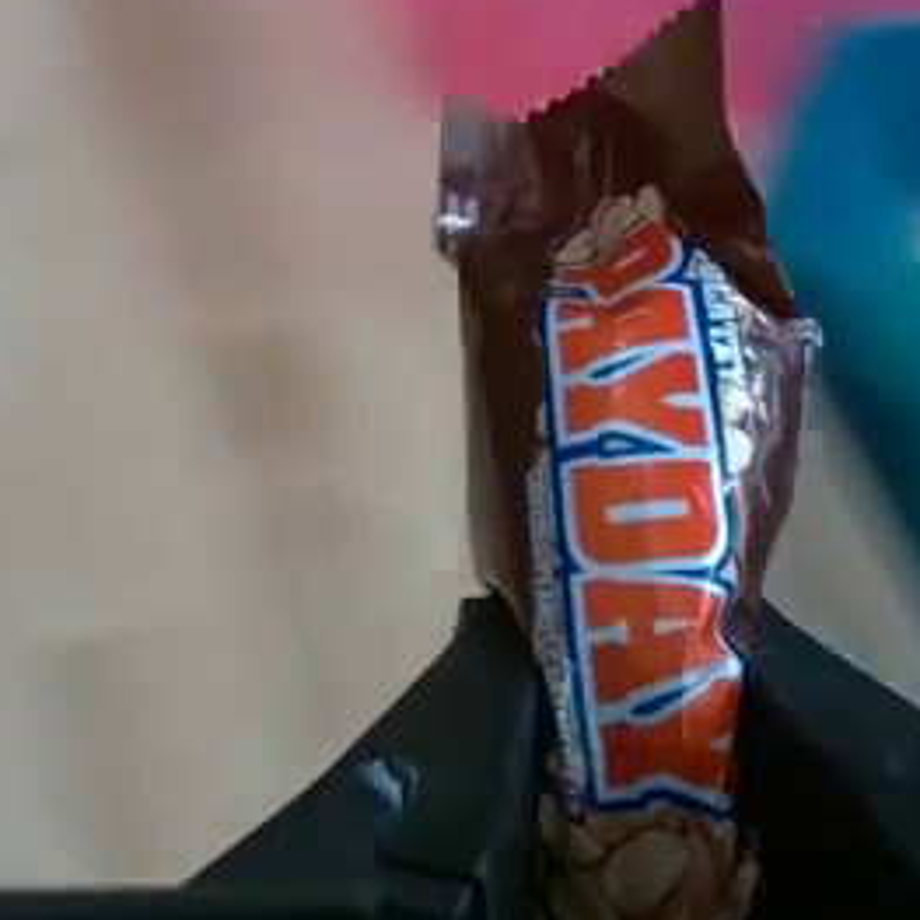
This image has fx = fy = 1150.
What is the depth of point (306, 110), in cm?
30.8
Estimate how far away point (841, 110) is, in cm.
26.4
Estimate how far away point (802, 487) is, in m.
0.292
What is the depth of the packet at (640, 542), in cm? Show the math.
True size ≈ 2.5 cm
Endpoints: (477, 560), (779, 527)
Size in pixels = sqrt((779 - 477)^2 + (560 - 527)^2) = 304 px
Depth = focal length * true size / size in pixels = 1150 * 2.5 / 304 = 9.5 cm
